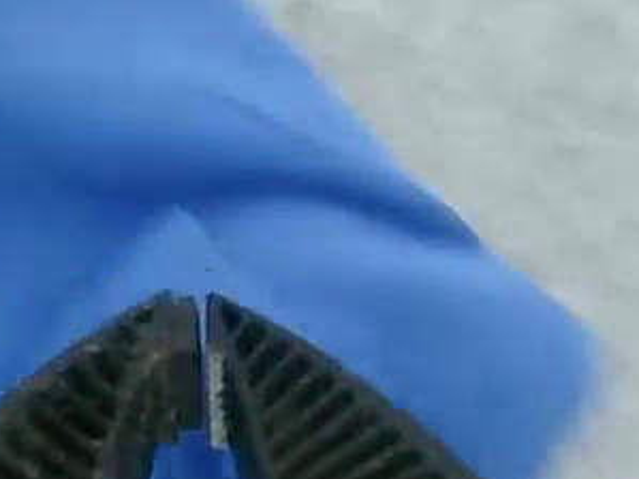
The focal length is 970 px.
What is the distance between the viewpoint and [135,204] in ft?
0.638

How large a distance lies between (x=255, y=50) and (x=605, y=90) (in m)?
0.109

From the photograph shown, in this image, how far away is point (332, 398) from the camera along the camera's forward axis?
0.369 feet

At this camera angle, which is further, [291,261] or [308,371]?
[291,261]

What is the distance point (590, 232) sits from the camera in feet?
0.869

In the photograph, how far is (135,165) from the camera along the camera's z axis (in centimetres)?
19.5

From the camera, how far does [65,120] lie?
0.618 feet

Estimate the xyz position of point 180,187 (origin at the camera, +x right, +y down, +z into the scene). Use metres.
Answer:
(-0.029, -0.011, 0.198)

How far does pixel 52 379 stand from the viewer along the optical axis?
112 millimetres

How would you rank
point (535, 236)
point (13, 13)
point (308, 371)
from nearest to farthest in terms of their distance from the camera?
point (308, 371) → point (13, 13) → point (535, 236)

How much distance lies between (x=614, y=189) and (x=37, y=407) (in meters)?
0.198

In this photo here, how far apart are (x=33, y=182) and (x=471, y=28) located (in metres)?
0.122

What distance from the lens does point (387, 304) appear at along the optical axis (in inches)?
8.34

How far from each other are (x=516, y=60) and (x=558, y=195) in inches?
1.47

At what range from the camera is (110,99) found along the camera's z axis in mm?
192

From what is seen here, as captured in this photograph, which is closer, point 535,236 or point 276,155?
point 276,155

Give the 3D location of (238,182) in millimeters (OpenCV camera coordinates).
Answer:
(-17, -12, 201)

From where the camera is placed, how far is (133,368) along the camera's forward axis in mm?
118

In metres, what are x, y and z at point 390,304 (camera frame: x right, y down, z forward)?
(0.015, 0.014, 0.212)

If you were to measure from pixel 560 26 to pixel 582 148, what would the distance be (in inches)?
1.30

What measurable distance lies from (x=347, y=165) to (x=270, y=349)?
0.090 metres

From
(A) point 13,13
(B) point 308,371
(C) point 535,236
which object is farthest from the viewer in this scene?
(C) point 535,236
